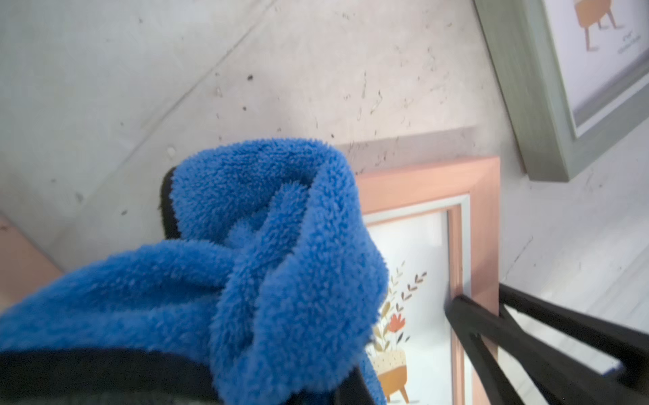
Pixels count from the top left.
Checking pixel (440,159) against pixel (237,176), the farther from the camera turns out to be pixel (440,159).
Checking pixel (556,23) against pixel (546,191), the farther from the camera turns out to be pixel (546,191).
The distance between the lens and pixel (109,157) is 9 centimetres.
